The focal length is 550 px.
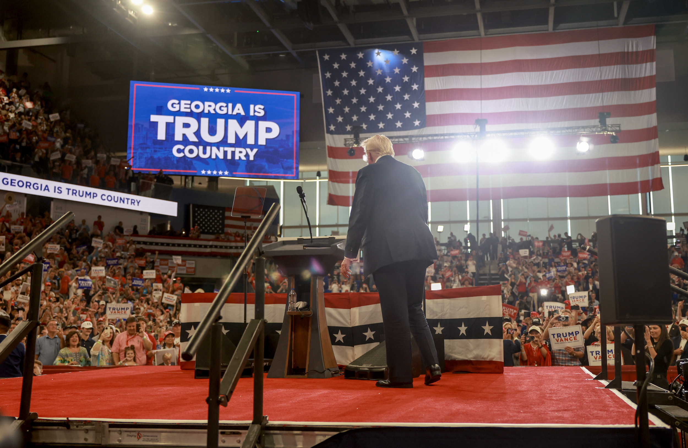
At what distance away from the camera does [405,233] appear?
3.07m

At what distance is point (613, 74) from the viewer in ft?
38.9

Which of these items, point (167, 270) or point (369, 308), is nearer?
point (369, 308)

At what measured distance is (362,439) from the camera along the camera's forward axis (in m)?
2.07

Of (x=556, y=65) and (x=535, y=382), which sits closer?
(x=535, y=382)

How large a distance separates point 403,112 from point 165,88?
233 inches

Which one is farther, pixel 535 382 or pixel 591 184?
pixel 591 184

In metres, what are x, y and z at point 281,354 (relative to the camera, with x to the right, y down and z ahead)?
(-0.45, 0.94, 3.96)

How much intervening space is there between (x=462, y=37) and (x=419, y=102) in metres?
4.20

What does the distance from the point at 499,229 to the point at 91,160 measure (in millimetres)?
12132

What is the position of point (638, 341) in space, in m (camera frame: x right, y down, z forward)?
(1.13, 0.45, 2.11)

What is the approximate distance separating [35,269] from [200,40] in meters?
16.6

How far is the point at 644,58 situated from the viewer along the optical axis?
11.9 metres

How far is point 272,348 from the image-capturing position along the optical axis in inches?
189

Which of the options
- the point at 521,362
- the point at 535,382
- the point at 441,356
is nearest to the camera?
the point at 535,382

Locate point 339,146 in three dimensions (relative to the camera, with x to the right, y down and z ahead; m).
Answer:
(-0.11, -1.84, 13.13)

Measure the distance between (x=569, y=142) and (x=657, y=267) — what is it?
1066cm

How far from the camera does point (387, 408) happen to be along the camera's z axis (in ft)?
7.96

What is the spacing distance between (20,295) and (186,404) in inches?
225

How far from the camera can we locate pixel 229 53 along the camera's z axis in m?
16.7

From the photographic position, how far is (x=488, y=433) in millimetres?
2014

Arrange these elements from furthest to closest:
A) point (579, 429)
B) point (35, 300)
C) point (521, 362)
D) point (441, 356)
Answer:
1. point (521, 362)
2. point (441, 356)
3. point (35, 300)
4. point (579, 429)

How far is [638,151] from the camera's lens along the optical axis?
11.6 m
